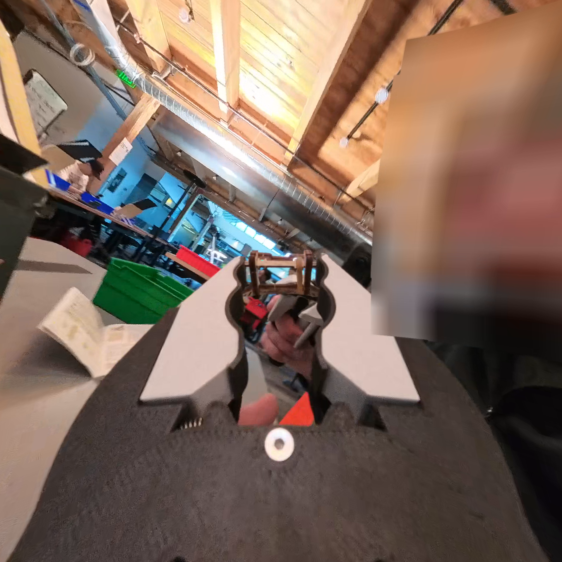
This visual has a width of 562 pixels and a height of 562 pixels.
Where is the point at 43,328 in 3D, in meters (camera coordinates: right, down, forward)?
(-0.261, 0.053, 0.259)

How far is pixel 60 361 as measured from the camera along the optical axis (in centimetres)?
28.9

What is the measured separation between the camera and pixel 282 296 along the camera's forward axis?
248 millimetres

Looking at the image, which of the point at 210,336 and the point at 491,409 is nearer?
the point at 210,336

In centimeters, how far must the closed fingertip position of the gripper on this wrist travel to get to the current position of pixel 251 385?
49.5

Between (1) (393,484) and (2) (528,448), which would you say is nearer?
(1) (393,484)

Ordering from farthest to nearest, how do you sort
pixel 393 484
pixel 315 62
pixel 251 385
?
pixel 315 62, pixel 251 385, pixel 393 484

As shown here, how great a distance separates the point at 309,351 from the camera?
302 millimetres

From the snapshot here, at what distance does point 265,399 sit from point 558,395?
12.04 inches

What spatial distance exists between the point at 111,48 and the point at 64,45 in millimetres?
2995

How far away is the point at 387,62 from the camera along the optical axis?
233.3 cm

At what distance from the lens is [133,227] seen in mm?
3565

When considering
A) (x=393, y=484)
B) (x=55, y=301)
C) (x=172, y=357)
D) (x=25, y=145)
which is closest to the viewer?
(x=393, y=484)

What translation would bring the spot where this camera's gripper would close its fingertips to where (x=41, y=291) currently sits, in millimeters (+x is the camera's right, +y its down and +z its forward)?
(-425, 34, 266)

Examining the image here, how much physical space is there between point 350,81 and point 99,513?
357.5 centimetres

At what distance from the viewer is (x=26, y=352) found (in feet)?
0.895

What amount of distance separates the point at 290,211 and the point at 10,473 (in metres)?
4.718

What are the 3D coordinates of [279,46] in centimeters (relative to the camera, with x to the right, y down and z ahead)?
(-2.2, -272.1, 274.1)

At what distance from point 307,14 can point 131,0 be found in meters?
2.232

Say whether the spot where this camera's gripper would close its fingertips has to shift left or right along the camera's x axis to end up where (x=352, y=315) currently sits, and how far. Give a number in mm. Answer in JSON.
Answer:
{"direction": "right", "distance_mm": 27}

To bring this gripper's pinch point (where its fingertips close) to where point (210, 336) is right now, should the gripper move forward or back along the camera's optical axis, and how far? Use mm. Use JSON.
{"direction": "back", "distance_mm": 72}

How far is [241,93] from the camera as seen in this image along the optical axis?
3738 millimetres

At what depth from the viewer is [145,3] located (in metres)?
2.983

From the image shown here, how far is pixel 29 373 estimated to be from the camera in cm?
24.9

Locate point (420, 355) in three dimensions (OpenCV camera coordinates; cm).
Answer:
(4.3, 2.3, 7.3)

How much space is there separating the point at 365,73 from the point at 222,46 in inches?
65.18
